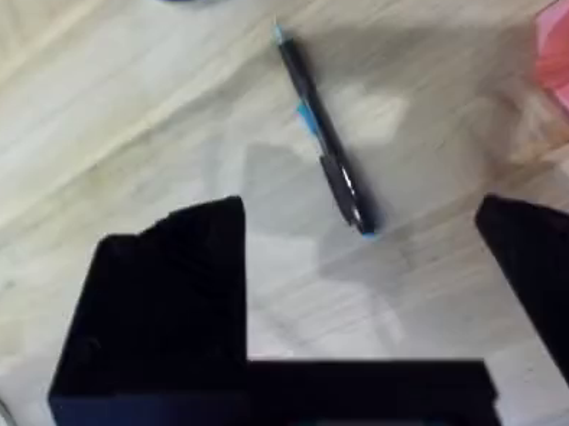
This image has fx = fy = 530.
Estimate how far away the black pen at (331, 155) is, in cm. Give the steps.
Real size ≈ 13.9 cm
Edges: (274, 30), (368, 235)
Size in pixels = √((368 − 274)² + (235 − 30)²) = 226 px
Distance = focal length × real size / size in pixels = 530 × 13.9 / 226 = 32.6 cm
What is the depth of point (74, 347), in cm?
12.5
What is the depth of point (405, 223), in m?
0.319
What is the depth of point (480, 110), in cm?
30.0
